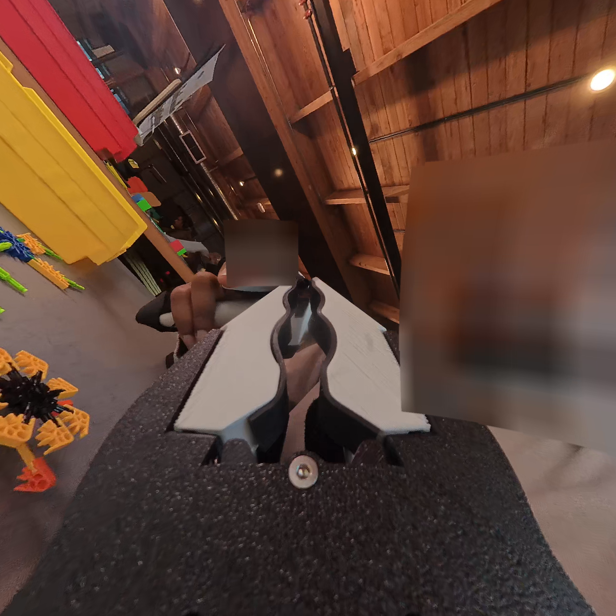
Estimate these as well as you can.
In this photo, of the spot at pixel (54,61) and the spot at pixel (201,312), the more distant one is the spot at pixel (54,61).
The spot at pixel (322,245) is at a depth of 4.5 m.
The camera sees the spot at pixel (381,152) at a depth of 3.2 m.
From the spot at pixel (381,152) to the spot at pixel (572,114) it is 1.8 m.
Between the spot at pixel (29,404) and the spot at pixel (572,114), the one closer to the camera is the spot at pixel (29,404).
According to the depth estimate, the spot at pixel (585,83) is 1.7 m from the camera.
